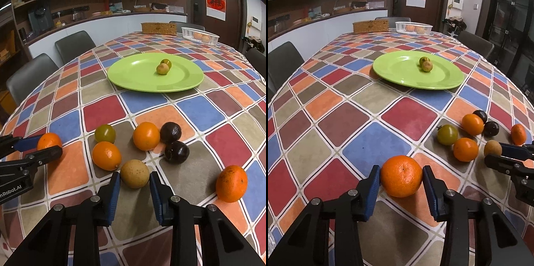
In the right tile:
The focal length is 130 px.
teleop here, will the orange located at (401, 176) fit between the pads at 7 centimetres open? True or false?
true

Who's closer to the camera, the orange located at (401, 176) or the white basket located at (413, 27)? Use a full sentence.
Between the orange located at (401, 176) and the white basket located at (413, 27), the one more in the foreground is the orange.

